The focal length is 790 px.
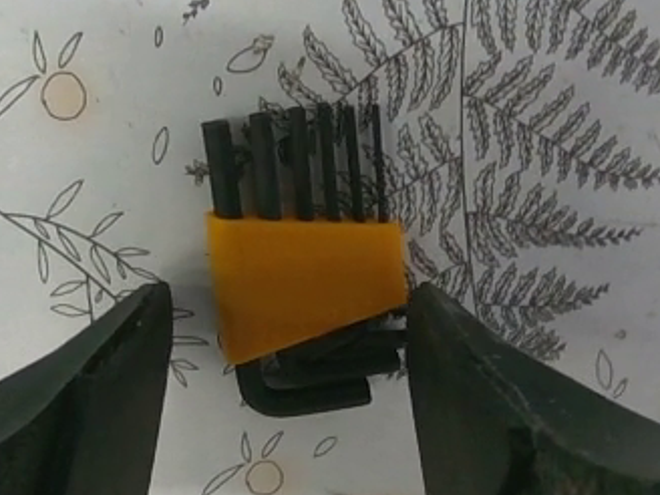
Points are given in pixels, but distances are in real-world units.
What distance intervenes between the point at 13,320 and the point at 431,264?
82 mm

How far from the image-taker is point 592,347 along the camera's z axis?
0.167m

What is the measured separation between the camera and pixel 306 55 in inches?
5.49

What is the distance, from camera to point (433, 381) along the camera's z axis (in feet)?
0.384

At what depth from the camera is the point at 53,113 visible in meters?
0.137

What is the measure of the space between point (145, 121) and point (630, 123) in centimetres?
9.1

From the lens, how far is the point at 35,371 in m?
0.099

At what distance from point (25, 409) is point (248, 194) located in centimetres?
6.9

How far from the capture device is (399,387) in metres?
0.165

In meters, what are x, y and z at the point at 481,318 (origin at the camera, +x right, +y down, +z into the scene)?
(0.030, 0.014, 0.162)

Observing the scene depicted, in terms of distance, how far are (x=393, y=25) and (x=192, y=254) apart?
5.6cm

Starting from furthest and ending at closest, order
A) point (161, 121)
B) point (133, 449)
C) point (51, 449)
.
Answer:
1. point (161, 121)
2. point (133, 449)
3. point (51, 449)

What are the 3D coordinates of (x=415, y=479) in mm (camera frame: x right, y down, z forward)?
(18, 50, 173)

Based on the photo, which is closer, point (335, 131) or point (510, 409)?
point (510, 409)

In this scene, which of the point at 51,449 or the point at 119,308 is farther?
the point at 119,308

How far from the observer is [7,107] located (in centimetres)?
13.6

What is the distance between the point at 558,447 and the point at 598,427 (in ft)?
0.035

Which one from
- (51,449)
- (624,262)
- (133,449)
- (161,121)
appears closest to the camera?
(51,449)

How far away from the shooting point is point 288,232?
144 mm

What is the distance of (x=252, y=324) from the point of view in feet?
0.484

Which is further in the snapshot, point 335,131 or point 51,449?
point 335,131

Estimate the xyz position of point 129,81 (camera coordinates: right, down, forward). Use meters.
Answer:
(-0.036, -0.030, 0.137)

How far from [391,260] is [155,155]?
0.048 meters
